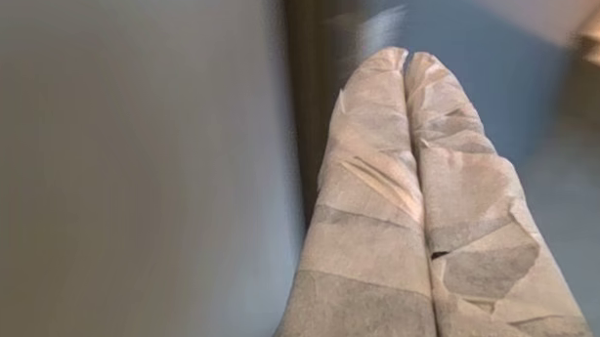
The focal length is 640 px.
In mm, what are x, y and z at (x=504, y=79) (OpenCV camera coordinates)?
(320, -138, 956)

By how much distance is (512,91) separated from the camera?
1029mm

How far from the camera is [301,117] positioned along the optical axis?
722 mm

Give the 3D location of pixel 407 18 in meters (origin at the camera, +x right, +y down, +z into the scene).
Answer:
(0.110, -0.153, 0.625)

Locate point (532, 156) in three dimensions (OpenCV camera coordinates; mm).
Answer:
(508, -26, 1349)

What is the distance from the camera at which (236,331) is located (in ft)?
2.91

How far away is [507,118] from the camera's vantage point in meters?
1.08

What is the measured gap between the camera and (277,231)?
0.84 meters

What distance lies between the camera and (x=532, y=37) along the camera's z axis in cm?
96.3

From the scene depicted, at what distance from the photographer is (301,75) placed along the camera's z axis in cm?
67.0

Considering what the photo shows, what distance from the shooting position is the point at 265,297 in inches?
35.97

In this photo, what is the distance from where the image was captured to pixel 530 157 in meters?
1.35

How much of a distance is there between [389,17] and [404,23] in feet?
0.10
